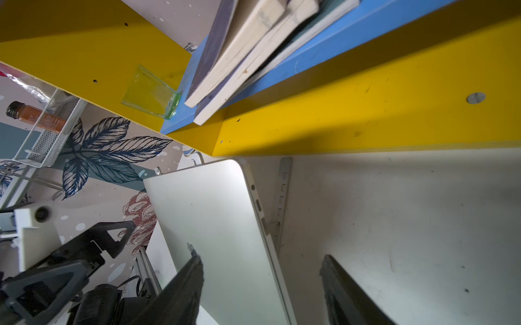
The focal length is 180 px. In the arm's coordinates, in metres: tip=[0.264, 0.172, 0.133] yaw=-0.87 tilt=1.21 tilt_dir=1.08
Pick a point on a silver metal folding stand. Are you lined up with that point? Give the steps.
Silver metal folding stand: pixel (282, 180)
Going straight down, the gripper lands at: (357, 277)
Offset right in the picture ≈ -0.077 m
Offset up in the picture ≈ 0.123 m
Picture right, in the arm's axes = (cos(yaw), sin(yaw)) = (cos(-0.87), sin(-0.87)) = (0.645, -0.764)
Picture up, in the arm's axes = (-sin(yaw), cos(yaw)) = (0.764, 0.645)
Move = offset right × picture right + offset up × picture up = -0.077 × (0.645, -0.764) + 0.123 × (0.764, 0.645) = (0.044, 0.138) m
Goal = tip + move = (0.264, 0.172) + (0.044, 0.138) = (0.308, 0.310) m
Length of the move = √(0.044² + 0.138²) = 0.145 m
Lined up (within 0.02 m)? 0.145 ≥ 0.02, so no
